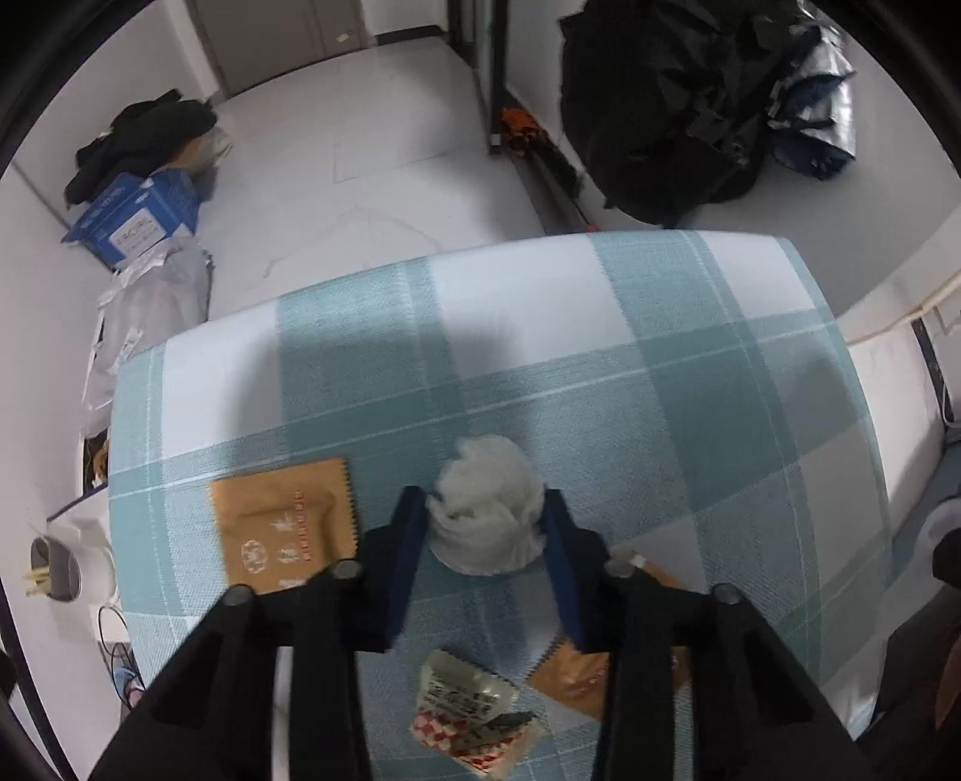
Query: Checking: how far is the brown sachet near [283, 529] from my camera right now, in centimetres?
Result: It's 11.9 centimetres away.
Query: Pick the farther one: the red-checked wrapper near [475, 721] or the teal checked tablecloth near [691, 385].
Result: The teal checked tablecloth is the farther one.
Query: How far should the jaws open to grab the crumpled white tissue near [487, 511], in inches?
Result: I'd say 1.4 inches.
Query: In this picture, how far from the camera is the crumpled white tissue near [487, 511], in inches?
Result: Somewhere near 4.1 inches.
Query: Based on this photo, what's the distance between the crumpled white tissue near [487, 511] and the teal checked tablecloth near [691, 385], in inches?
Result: Estimated: 4.0 inches.
